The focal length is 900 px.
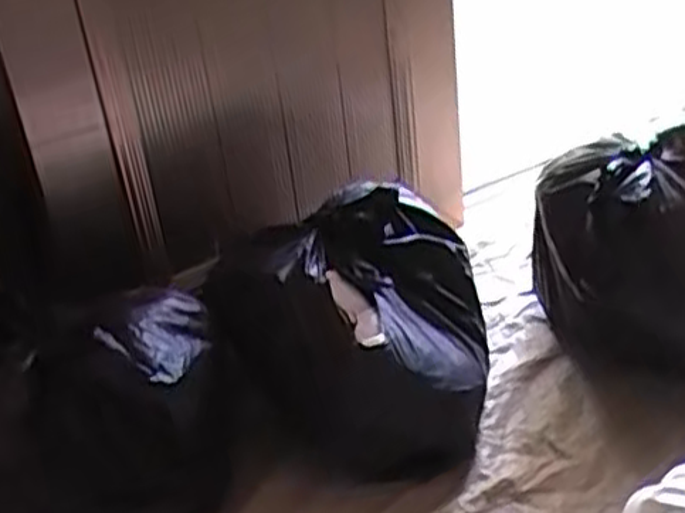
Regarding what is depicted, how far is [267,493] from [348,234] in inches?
13.42

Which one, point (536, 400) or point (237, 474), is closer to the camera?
point (237, 474)

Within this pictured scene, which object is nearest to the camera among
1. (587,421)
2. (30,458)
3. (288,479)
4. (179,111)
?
(30,458)

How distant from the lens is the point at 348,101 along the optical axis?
1563 mm

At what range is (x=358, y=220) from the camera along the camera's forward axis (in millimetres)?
1189

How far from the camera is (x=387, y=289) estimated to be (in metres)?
1.148

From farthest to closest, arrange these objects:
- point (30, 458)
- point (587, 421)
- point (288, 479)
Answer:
point (587, 421)
point (288, 479)
point (30, 458)

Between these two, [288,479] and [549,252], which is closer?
[288,479]

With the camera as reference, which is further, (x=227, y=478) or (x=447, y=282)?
(x=447, y=282)

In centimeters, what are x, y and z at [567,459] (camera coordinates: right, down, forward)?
(29.8, 26.9, 117.5)

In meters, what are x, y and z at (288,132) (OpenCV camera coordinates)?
(-0.093, -0.214, 1.553)

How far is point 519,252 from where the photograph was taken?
165.3 cm

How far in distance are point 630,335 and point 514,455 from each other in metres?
0.231

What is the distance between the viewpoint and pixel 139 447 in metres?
0.980

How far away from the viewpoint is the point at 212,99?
1380mm

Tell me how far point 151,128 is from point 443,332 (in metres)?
0.547

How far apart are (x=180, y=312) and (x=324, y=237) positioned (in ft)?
0.699

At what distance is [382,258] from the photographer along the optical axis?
3.922 feet

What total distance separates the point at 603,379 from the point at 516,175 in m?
0.739

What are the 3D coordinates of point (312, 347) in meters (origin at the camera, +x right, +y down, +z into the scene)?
(-0.036, 0.110, 1.085)

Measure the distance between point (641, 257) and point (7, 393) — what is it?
0.788 meters

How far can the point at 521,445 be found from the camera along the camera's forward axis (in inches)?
47.24

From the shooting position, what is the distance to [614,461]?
1.162m
